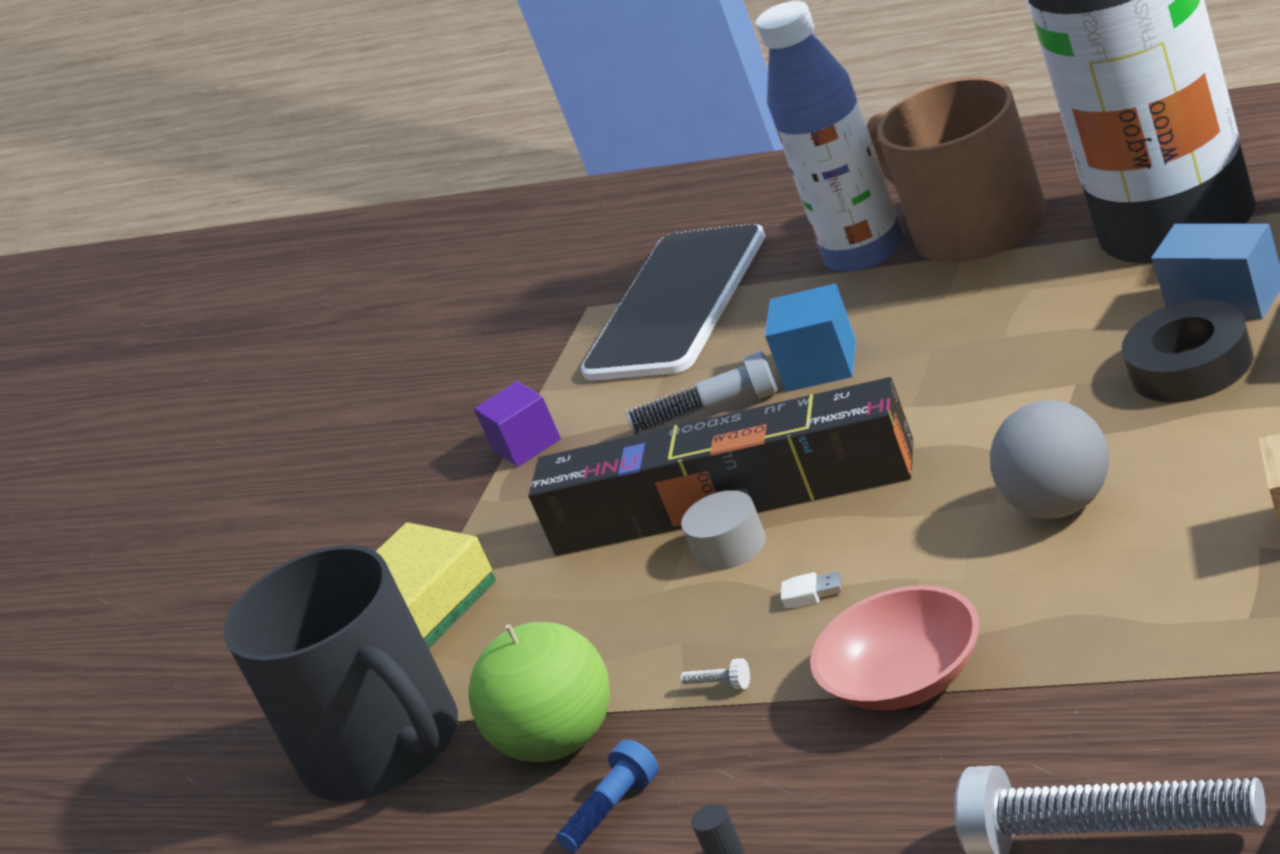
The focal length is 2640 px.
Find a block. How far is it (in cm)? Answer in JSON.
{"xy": [1220, 266], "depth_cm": 134.7}
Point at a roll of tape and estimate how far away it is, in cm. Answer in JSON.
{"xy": [1196, 366], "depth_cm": 130.5}
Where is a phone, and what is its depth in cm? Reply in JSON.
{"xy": [673, 303], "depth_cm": 156.6}
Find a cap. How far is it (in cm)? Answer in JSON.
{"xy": [716, 831], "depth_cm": 113.7}
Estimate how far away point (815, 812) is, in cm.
115.9
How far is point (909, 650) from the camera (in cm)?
122.3
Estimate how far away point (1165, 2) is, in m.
1.355
